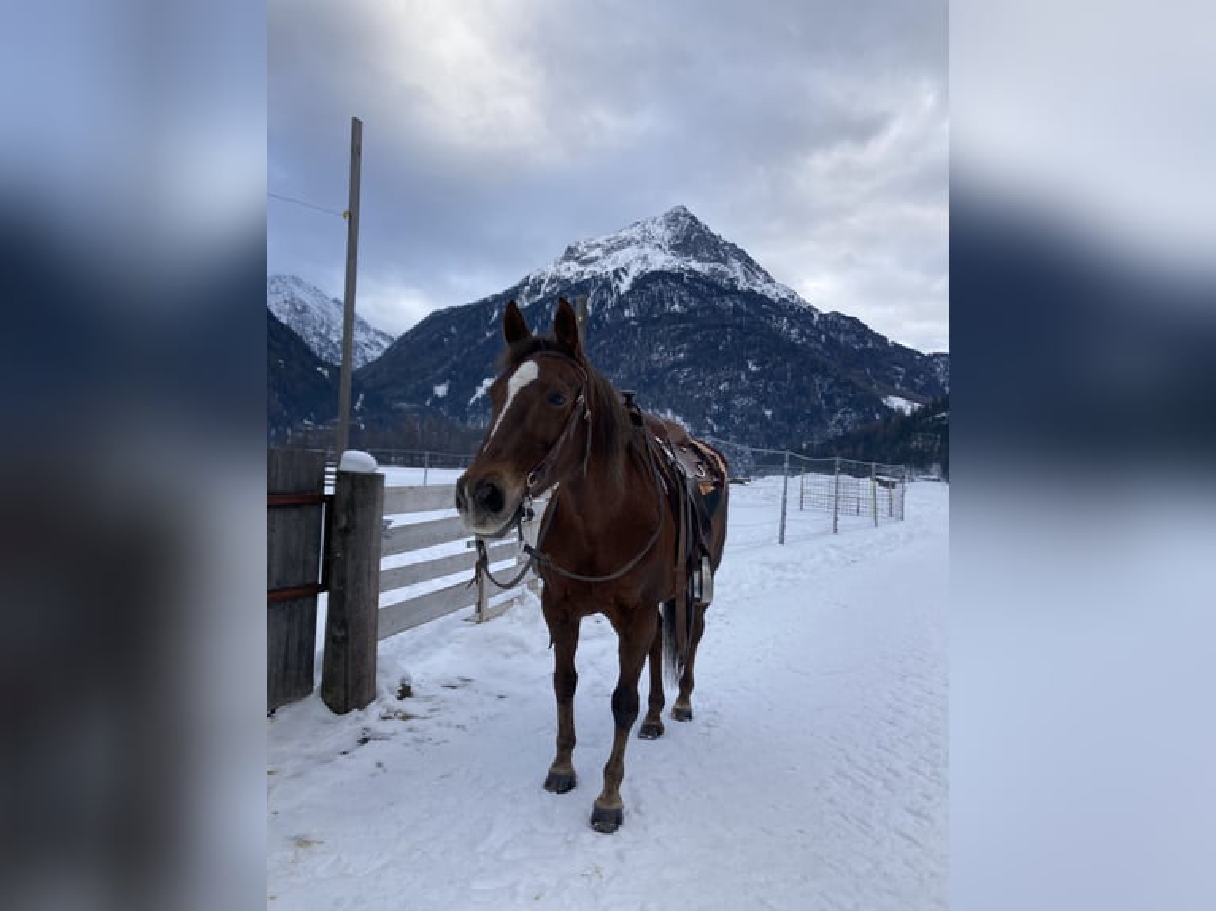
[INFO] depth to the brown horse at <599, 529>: 266.9 centimeters.
